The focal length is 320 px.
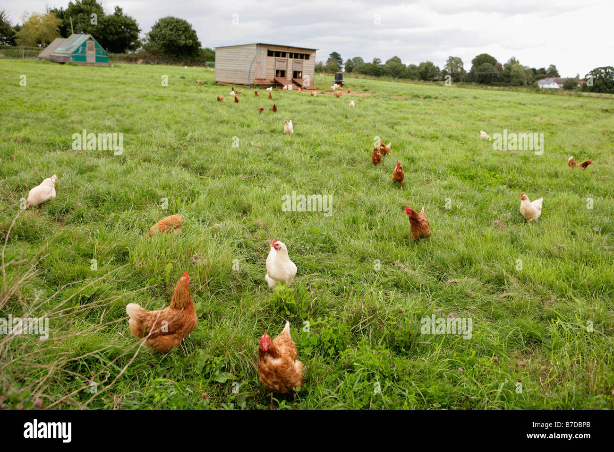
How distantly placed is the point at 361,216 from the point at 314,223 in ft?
2.35

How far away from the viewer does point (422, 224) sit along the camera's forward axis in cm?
417

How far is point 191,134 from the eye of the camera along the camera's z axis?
8.15 m

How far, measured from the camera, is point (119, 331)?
2.53 meters

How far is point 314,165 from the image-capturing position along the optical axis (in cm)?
696

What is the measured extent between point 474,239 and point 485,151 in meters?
5.87

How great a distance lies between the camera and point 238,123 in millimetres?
10266

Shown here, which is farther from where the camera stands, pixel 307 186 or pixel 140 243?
pixel 307 186

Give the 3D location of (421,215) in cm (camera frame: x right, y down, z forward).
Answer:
(147, -14, 418)

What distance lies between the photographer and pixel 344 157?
7551mm

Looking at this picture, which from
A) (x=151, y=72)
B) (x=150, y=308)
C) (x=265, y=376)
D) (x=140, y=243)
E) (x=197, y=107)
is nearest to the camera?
(x=265, y=376)

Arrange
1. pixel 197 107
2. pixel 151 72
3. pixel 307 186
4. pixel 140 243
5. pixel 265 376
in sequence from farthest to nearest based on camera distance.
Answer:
1. pixel 151 72
2. pixel 197 107
3. pixel 307 186
4. pixel 140 243
5. pixel 265 376

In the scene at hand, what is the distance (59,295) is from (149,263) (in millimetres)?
754

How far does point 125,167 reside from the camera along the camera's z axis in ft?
18.9

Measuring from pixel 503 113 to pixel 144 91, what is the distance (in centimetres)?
1766

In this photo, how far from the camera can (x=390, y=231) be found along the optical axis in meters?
4.38

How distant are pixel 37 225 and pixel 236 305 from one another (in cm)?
266

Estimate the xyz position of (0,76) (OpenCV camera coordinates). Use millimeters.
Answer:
(-14782, -7180, 15617)

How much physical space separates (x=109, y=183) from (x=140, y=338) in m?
3.67

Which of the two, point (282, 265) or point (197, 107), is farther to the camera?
point (197, 107)

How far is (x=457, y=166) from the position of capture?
751 cm

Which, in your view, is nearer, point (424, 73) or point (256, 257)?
point (256, 257)

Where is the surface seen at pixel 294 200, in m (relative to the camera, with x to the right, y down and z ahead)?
(-0.20, -0.40, 5.07)
